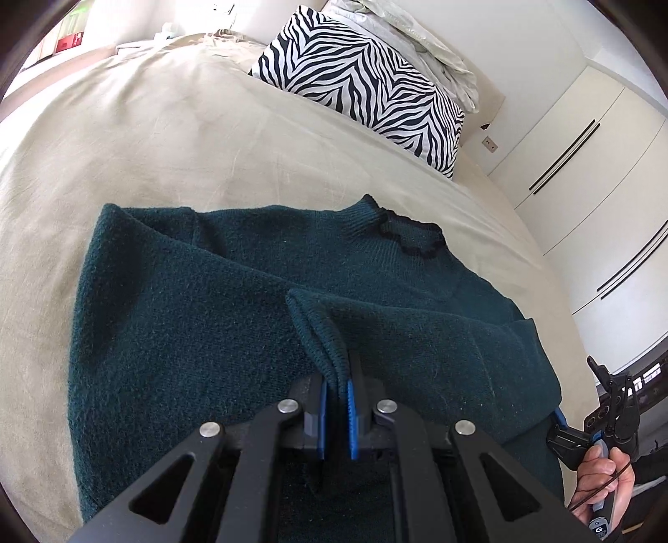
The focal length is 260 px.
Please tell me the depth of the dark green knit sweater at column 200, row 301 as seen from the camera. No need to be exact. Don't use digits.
four inches

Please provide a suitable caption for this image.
A gripper handles a dark green sweater on a bed.

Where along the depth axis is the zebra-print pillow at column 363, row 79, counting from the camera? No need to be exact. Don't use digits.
seventeen inches

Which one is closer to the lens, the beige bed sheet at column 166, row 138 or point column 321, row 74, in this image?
the beige bed sheet at column 166, row 138

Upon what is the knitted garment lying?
On a beige bed sheet.

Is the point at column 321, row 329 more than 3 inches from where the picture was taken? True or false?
true

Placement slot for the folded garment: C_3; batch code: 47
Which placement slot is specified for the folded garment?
The specified placement slot is C_3.

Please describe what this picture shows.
A gripper holds part of a dark green sweater that is partly folded on a bed with a beige sheet, while a zebra-patterned pillow, white cabinets and a hand holding another device are visible beyond it.

